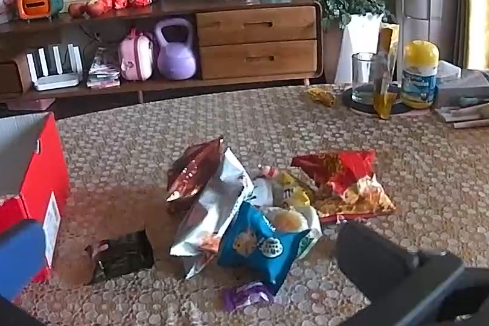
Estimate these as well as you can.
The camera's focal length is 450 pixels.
Would a robot that believes the dark packet seen at column 122, row 254 is further right than the small purple packet seen at column 249, row 294 in this view be mistaken?
=> yes
If the image is split into two equal columns numbered 0 and 1 from the right, which holds the red bag seen at column 343, row 182, column 0 or column 1?
=> column 0
Scanning this image right to left, as in Arabic, would you reach the yellow-lidded tub seen at column 419, row 76 after or before the centre?
=> before
To group a napkin with the dark packet seen at column 122, row 254, which side of the photo, left or right, should it be placed on?
=> left
